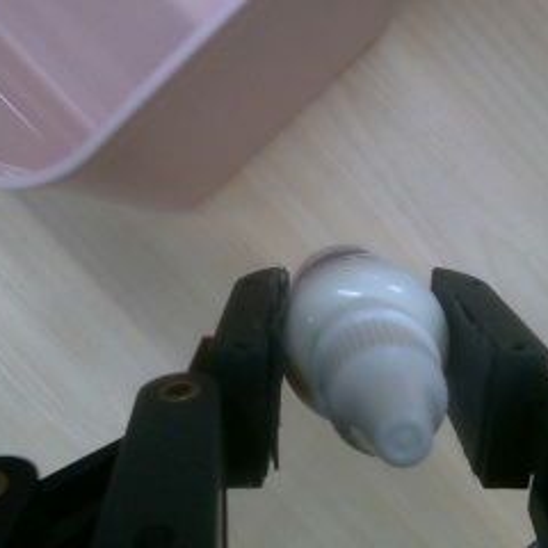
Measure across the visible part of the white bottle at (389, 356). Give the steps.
Real size: about 2.6 cm
Opposite edges: (291, 356), (444, 356)
Apparent size = 444 - 291 = 153 px
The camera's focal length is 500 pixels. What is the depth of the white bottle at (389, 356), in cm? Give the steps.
Distance = focal length * real size / apparent size = 500 * 2.6 / 153 = 8.5 cm
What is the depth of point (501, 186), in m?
0.230
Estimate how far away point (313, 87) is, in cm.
21.1
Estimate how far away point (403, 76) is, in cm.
22.7
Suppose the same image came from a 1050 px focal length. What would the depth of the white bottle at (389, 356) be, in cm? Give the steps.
Distance = focal length * real size / apparent size = 1050 * 2.6 / 153 = 17.8 cm
